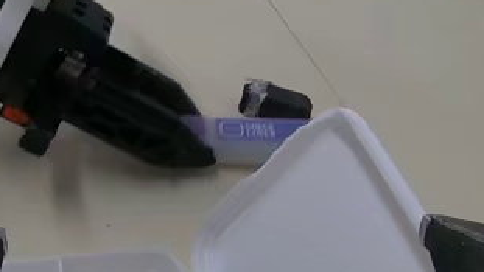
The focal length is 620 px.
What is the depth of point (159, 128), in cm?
28.5
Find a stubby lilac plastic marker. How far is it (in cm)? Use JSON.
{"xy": [243, 140], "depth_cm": 30.6}
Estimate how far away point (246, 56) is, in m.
0.385
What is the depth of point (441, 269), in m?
0.097
